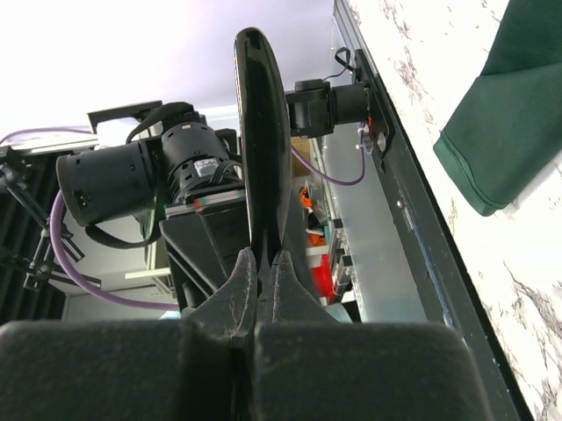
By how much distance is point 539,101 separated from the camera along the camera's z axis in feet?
0.656

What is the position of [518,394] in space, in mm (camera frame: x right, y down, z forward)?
(205, 159, 297)

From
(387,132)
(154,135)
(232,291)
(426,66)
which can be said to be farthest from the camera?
(387,132)

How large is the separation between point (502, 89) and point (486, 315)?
0.218 metres

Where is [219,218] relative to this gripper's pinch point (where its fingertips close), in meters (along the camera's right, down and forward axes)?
(-0.031, -0.016, 0.048)

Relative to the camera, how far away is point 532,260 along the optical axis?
256 millimetres

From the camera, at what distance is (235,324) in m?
0.073

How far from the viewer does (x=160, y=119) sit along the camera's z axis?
12.59 inches

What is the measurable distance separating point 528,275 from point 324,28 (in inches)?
26.92

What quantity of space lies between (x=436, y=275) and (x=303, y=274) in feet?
1.043

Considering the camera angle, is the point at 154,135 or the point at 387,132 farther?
the point at 387,132

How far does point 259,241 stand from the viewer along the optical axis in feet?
0.437

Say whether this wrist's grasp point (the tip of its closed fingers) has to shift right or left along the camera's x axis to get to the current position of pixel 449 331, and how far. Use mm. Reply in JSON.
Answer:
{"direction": "right", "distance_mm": 22}

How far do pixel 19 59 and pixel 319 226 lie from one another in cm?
186.3

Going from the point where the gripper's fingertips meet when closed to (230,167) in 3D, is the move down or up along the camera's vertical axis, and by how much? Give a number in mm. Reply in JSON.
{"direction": "up", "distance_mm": 54}

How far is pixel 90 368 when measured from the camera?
3.1 cm

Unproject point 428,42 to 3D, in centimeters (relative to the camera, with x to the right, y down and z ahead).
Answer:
(15.4, -18.0, 36.2)

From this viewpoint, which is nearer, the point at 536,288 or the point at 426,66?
the point at 536,288

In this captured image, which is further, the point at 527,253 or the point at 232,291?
the point at 527,253

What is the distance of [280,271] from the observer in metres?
0.116

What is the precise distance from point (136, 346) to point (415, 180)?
18.00 inches

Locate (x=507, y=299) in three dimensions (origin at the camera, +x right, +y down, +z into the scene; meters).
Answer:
(0.193, 0.075, 0.293)

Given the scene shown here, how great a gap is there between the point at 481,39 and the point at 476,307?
251 millimetres

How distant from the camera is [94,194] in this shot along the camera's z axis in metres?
0.250

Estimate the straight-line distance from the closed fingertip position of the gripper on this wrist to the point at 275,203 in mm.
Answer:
31

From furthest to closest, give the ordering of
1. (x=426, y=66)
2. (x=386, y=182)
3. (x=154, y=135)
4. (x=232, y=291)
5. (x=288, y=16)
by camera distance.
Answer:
(x=288, y=16)
(x=386, y=182)
(x=426, y=66)
(x=154, y=135)
(x=232, y=291)

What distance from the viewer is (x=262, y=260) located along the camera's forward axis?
13.0 centimetres
